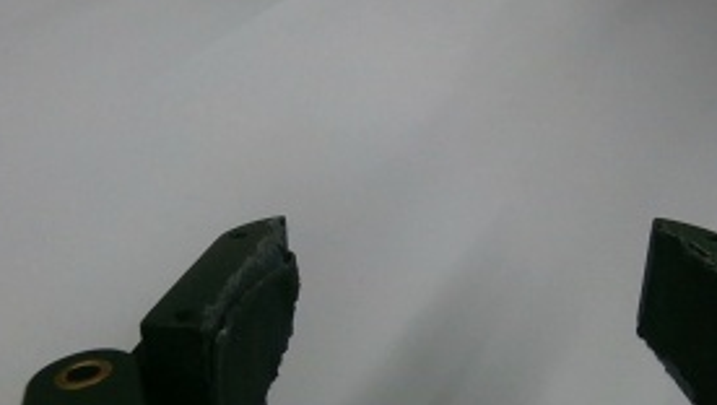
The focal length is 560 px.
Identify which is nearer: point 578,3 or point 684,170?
point 684,170

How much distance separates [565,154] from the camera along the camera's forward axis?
0.227 meters

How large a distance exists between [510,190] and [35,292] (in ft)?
0.543

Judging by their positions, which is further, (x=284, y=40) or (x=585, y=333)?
(x=284, y=40)

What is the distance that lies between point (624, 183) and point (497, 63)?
80 mm

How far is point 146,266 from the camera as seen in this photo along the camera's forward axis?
191 mm

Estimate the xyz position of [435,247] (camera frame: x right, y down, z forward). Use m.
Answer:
(0.028, 0.016, 0.199)

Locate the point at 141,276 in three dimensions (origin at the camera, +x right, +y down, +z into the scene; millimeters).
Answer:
(-69, 24, 189)

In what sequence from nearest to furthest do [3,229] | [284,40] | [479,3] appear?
[3,229]
[284,40]
[479,3]

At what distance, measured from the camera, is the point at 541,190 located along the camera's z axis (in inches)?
8.50

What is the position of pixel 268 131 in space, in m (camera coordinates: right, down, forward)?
(-0.034, -0.028, 0.226)

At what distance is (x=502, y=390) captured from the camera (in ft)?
0.560

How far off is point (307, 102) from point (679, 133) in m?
0.163

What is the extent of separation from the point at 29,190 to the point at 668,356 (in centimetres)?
20.4

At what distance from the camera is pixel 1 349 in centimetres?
17.3

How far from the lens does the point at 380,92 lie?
0.241 meters

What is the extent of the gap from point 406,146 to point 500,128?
0.138 feet

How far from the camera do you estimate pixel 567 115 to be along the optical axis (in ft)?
0.786

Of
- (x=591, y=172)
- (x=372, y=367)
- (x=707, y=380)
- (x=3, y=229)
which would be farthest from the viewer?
(x=591, y=172)

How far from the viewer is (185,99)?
23.3cm

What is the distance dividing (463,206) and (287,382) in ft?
0.295

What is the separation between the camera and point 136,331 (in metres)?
0.178
